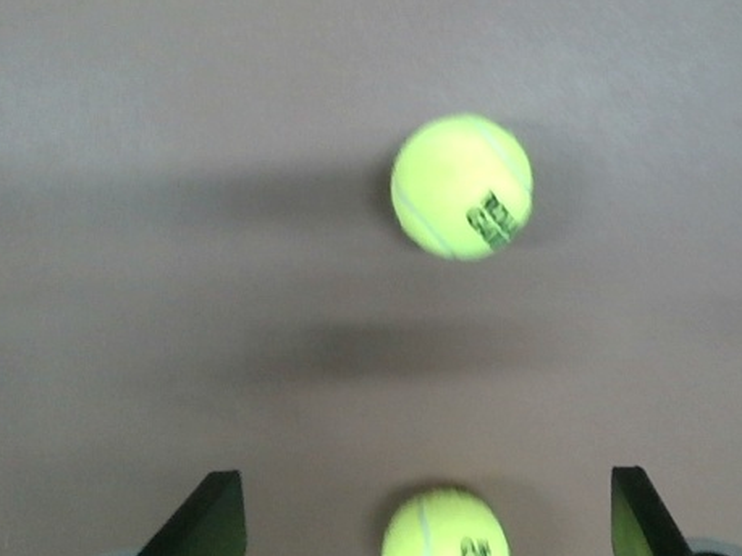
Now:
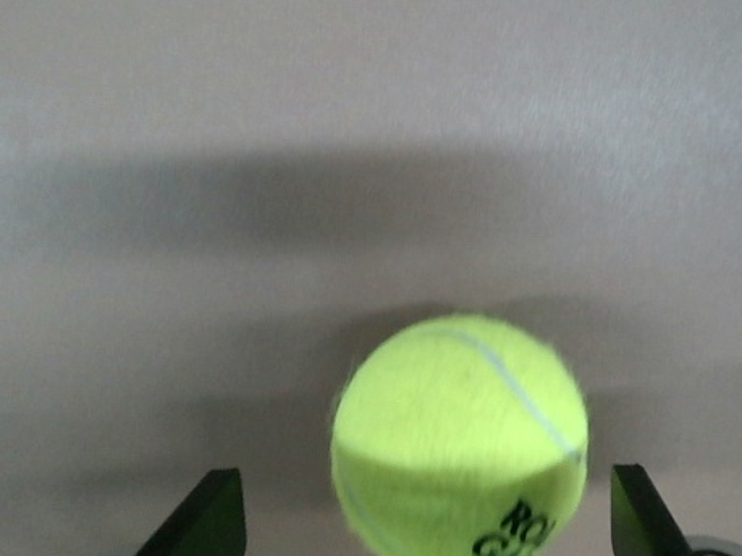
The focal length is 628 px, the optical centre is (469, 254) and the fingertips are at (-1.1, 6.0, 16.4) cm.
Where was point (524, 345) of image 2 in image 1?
[494, 128]
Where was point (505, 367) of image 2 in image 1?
[482, 132]
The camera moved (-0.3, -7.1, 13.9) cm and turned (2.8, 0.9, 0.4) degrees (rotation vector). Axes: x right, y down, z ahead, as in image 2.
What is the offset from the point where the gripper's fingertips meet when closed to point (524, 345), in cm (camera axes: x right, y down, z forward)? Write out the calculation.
In image 1: (494, 128)
Lens distortion: small
With the camera's turn undone = (494, 128) rotated by (-2.8, -0.9, -0.4) degrees = (483, 160)
Shift in y = 160 - 345 = -185 px
Pixels from centre = 160 - 254 = -94 px
Depth = (focal length · move down - pixels from centre · move ahead) / shift = (628 · (-7.1) - (-94) · 13.9) / (-185) = (-4458.8 - (-1306.6)) / (-185) = -3152.2 / (-185) = 17.0 cm
Right of the camera = (x - centre x) · depth / focal length = (524 - 469) · 17.0 / 628 = 1.5 cm
Down from the camera = (y - centre y) · depth / focal length = (345 - 254) · 17.0 / 628 = 2.5 cm
From the fingertips = (right, down, depth) - fingertips = (1.5, 2.5, 17.0) - (-1.1, 6.0, 16.4) = (2.6, -3.5, 0.6) cm
If I closed now, would that point be between the fingertips? no
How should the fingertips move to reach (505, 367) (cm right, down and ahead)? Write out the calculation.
In image 1: (482, 132)
Lens distortion: small
With the camera's turn undone = (482, 132) rotated by (-2.8, -0.9, -0.4) degrees = (471, 164)
Shift in y = 164 - 367 = -203 px
Pixels from centre = 164 - 254 = -90 px
Depth = (focal length · move down - pixels from centre · move ahead) / shift = (628 · (-7.1) - (-90) · 13.9) / (-203) = (-4458.8 - (-1251)) / (-203) = -3207.8 / (-203) = 15.8 cm
Right of the camera = (x - centre x) · depth / focal length = (505 - 469) · 15.8 / 628 = 0.9 cm
Down from the camera = (y - centre y) · depth / focal length = (367 - 254) · 15.8 / 628 = 2.8 cm
From the fingertips = (right, down, depth) - fingertips = (0.9, 2.8, 15.8) - (-1.1, 6.0, 16.4) = (2.0, -3.2, -0.6) cm
If I closed now, would that point be between the fingertips? no
